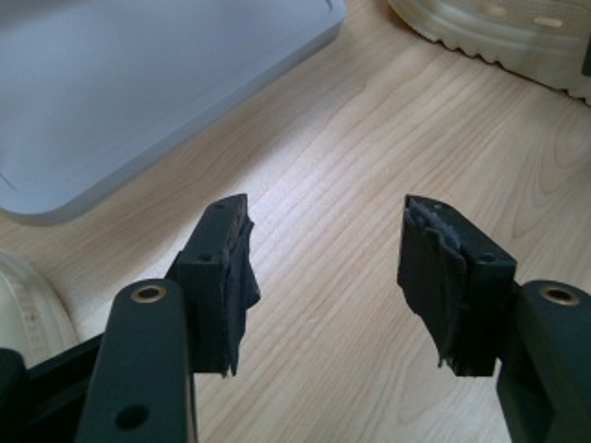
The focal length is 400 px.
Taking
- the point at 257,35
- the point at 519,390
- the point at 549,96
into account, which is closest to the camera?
the point at 519,390

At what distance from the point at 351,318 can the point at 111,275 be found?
0.110 meters

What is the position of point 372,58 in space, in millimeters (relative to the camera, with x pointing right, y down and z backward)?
(52, -111, -274)

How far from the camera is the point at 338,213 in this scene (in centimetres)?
21.4

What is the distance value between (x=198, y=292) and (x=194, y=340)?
0.033ft

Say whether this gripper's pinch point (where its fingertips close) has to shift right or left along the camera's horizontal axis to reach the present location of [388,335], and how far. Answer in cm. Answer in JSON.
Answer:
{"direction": "right", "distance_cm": 3.7}

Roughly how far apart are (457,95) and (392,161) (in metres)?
0.085

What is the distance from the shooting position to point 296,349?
0.177 metres

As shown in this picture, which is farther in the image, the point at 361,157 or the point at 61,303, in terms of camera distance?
the point at 361,157

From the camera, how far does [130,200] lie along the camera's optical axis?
0.189 m

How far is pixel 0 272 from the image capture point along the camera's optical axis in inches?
6.26

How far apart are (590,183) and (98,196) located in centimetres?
30.1

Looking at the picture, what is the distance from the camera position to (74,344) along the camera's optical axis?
15.6cm

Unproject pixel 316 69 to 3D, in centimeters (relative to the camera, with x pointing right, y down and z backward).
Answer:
(1.3, -9.7, -25.6)

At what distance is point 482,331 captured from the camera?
79 mm

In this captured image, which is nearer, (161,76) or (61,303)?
(61,303)

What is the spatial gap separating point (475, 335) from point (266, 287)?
0.118 meters

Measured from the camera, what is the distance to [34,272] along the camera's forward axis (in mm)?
164

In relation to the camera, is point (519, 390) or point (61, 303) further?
point (61, 303)

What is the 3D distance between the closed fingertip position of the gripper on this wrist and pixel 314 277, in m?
0.083

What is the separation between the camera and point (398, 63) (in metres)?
0.277

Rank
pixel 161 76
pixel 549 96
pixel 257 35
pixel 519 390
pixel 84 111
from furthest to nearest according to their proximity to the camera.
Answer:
pixel 549 96 > pixel 257 35 > pixel 161 76 > pixel 84 111 > pixel 519 390

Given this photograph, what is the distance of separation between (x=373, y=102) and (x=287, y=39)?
0.067m

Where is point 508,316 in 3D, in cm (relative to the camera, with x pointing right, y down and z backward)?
(4.0, 1.8, -7.7)

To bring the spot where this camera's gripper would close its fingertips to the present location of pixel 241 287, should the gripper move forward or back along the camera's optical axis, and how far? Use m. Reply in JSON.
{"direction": "back", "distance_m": 0.022}

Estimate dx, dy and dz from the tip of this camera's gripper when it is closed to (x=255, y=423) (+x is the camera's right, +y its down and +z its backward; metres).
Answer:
(-0.023, 0.074, -0.047)

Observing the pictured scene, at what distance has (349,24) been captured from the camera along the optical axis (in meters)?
0.284
